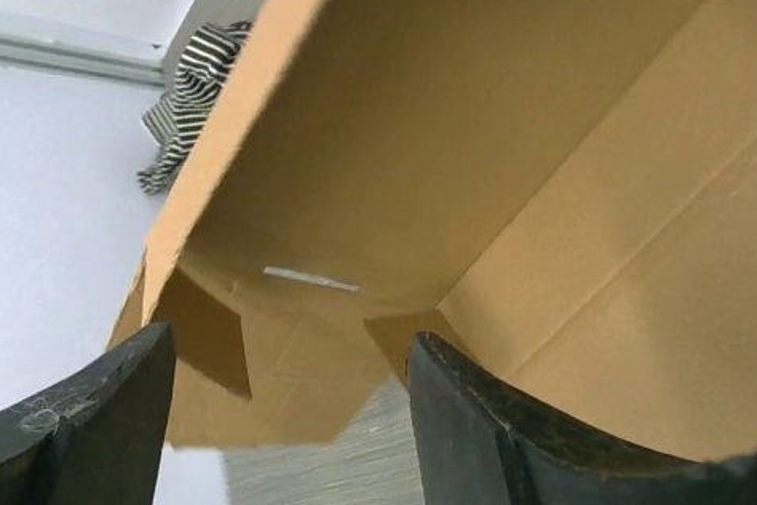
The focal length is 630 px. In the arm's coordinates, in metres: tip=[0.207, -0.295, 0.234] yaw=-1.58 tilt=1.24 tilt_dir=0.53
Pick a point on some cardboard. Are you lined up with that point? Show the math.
Cardboard: at (503, 130)
Spot straight below the gripper: (708, 326)
Gap right in the picture ≈ -0.056 m
Gap up in the picture ≈ 0.089 m
Picture right, in the arm's axes = (cos(yaw), sin(yaw)) = (cos(-1.58), sin(-1.58)) = (-0.009, -1.000)
Picture up, in the arm's axes = (-sin(yaw), cos(yaw)) = (1.000, -0.009)
Move = gap right * picture right + gap up * picture up = -0.056 * (-0.009, -1.000) + 0.089 * (1.000, -0.009) = (0.090, 0.055) m
Target = tip + move = (0.207, -0.295) + (0.090, 0.055) = (0.297, -0.240) m
Length of the move = sqrt(0.090^2 + 0.055^2) = 0.105 m
Lined up (within 0.02 m)? 0.105 >= 0.02, so no
